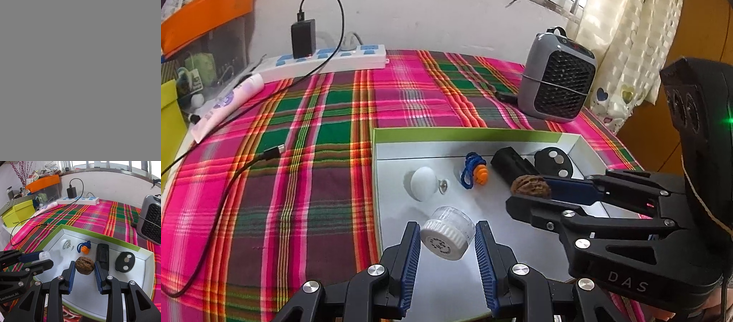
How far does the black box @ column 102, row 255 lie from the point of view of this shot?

13.7cm

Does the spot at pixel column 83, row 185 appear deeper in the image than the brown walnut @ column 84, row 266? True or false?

true

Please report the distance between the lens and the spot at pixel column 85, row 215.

28.3cm

